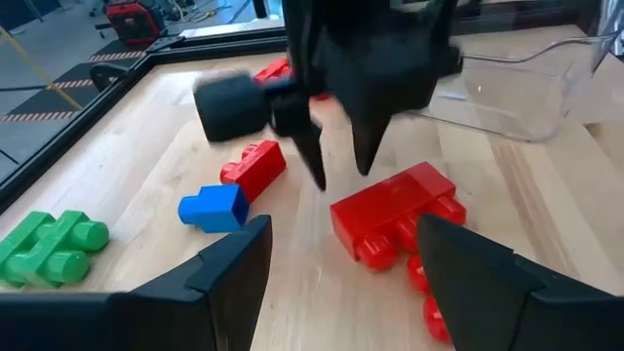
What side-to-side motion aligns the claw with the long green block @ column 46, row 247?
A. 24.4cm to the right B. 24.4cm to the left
B.
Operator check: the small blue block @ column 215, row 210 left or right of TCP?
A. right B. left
B.
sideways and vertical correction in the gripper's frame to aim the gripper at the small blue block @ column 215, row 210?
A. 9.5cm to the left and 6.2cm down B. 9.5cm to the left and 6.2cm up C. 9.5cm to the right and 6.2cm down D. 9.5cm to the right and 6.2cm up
A.
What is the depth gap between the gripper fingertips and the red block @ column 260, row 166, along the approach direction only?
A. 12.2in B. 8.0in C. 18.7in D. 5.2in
B.
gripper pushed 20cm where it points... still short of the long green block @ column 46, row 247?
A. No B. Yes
A.
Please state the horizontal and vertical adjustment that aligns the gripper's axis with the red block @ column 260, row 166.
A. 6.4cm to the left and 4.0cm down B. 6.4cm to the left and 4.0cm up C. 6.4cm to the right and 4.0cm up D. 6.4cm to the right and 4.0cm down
A.
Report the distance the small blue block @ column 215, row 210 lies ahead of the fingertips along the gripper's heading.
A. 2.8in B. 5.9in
B.
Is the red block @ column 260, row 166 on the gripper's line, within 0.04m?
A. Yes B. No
B.
